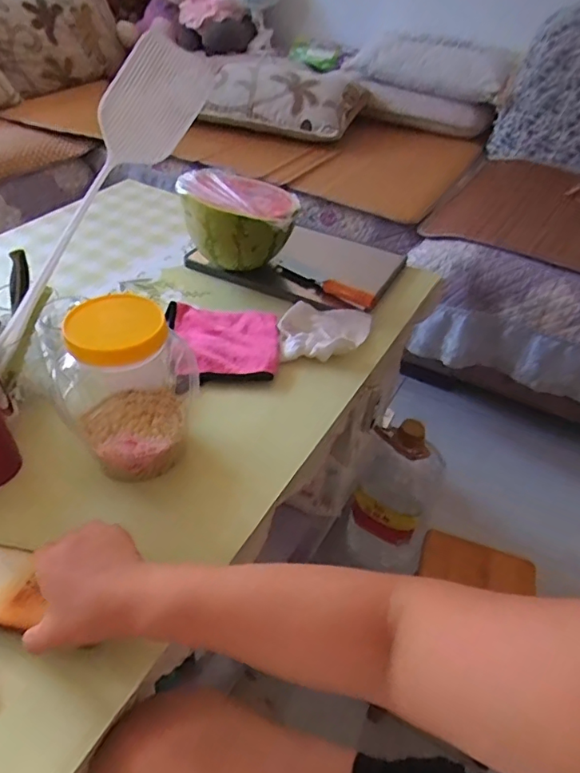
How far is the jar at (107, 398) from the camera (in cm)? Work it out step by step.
Endpoints: (116, 293), (116, 479)
Physical span ≈ 20.2 cm
Apparent span = 479 - 293 = 186 px
Focal length ≈ 540 px
Distance from the camera = focal length × physical span / apparent span = 540 × 20.2 / 186 = 58.6 cm
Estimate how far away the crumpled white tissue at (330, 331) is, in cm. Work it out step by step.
Endpoints: (277, 328), (370, 328)
Physical span ≈ 14.1 cm
Apparent span = 370 - 277 = 93 px
Distance from the camera = focal length × physical span / apparent span = 540 × 14.1 / 93 = 81.9 cm
